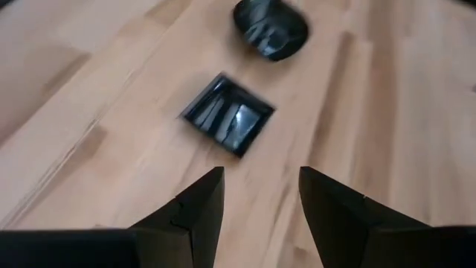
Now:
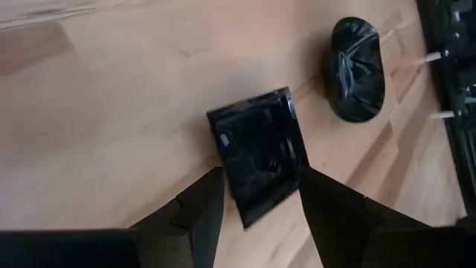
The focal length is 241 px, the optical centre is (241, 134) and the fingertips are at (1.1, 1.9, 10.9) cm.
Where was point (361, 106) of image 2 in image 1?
[288, 44]
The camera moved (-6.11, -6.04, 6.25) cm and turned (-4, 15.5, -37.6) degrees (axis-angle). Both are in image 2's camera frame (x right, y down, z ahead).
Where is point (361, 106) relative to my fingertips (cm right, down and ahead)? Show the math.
Same point in image 1: (288, 44)
Lens distortion: small
Without the rotation = (288, 44) rotated by (4, -15.5, 37.6) degrees = (276, 57)
Parallax in x = 276 − 361 = -85 px
Pixels from centre = 276 − 241 = 35 px
Depth = (focal length × move right − pixels from centre × move ahead) ÷ parallax = (241 × (-6.11) − 35 × 6.25) ÷ (-85) = (-1472.51 − 218.75) ÷ (-85) = -1691.26 ÷ (-85) = 19.9 cm
Right of the camera = (x − centre x) × depth ÷ focal length = (361 − 241) × 19.9 ÷ 241 = 9.9 cm
Down from the camera = (y − centre y) × depth ÷ focal length = (106 − 134) × 19.9 ÷ 241 = -2.3 cm
Offset = (right, down, depth) − fingertips = (9.9, -2.3, 19.9) − (1.1, 1.9, 10.9) = (8.8, -4.2, 9.0) cm
Would closing now pinch that exact spot? no
